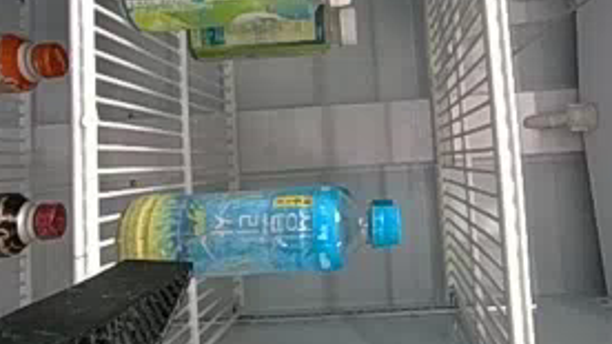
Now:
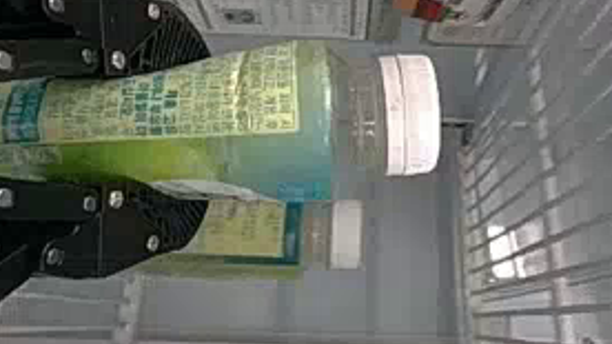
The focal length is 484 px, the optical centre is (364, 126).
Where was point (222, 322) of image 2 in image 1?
[286, 98]
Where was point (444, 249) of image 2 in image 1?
[418, 42]
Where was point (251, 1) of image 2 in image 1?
out of view
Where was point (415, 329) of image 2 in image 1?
[402, 91]
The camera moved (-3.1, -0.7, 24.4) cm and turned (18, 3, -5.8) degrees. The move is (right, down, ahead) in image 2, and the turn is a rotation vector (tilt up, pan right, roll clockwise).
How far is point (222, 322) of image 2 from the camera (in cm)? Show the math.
Match in image 1: (286, 98)
Lens distortion: small
Without the rotation = (286, 98) rotated by (-18, -3, 5.8) degrees = (252, 244)
Disparity in y = 244 - 322 = -78 px
Pixels from centre = 244 - 126 = 118 px
Depth = (focal length · move down - pixels from centre · move ahead) / disparity = (484 · (-0.7) - 118 · 24.4) / (-78) = (-338.8 - 2879.2) / (-78) = -3218 / (-78) = 41.3 cm
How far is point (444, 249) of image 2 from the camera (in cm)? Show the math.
Match in image 1: (418, 42)
Lens distortion: small
Without the rotation = (418, 42) rotated by (-18, -3, 5.8) degrees = (393, 200)
Disparity in x = 393 - 444 = -51 px
Pixels from centre = 393 - 364 = 29 px
Depth = (focal length · move right - pixels from centre · move ahead) / disparity = (484 · (-3.1) - 29 · 24.4) / (-51) = (-1500.4 - 707.6) / (-51) = -2208 / (-51) = 43.3 cm
